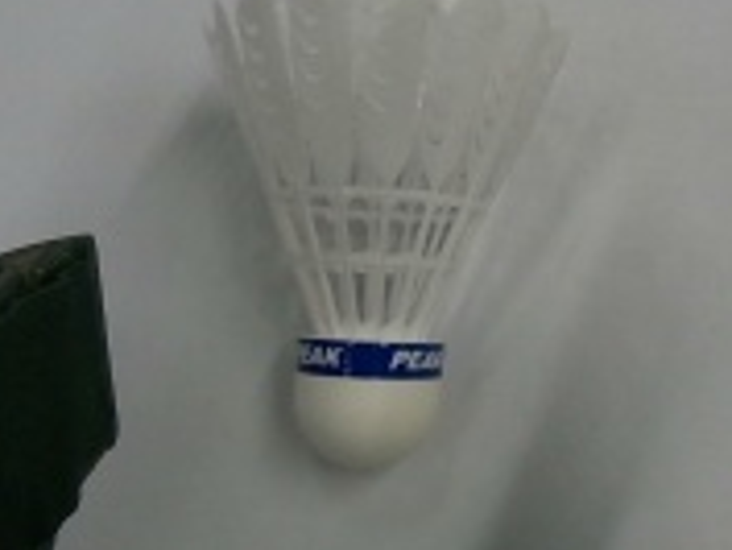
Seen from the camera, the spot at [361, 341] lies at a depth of 150 millimeters.
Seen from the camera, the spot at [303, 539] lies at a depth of 168 millimeters.
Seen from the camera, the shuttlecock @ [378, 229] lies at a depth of 148 millimeters.
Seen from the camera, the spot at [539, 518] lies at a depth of 166 millimeters.
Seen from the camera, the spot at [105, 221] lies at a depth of 188 millimeters.
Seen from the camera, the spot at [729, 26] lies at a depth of 193 millimeters.
